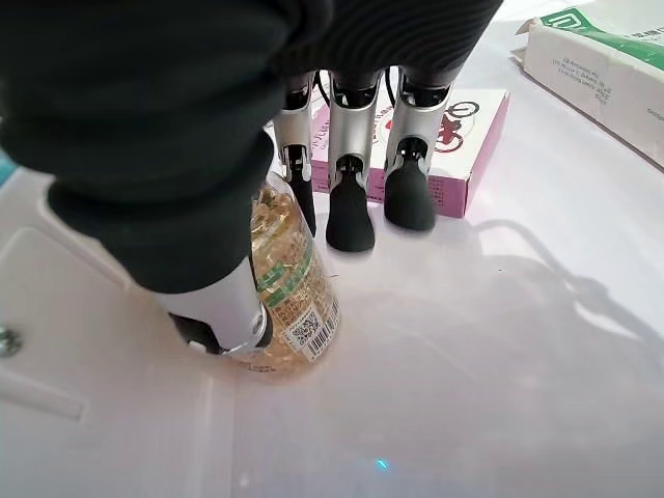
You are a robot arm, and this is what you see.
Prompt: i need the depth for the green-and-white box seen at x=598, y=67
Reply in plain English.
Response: The camera is 14.0 cm from the green-and-white box seen at x=598, y=67.

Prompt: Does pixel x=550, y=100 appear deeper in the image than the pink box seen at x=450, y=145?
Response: yes

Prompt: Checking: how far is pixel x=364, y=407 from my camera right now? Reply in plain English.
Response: Approximately 10.6 cm.

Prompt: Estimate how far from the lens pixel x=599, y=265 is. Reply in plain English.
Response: Around 11.1 cm.

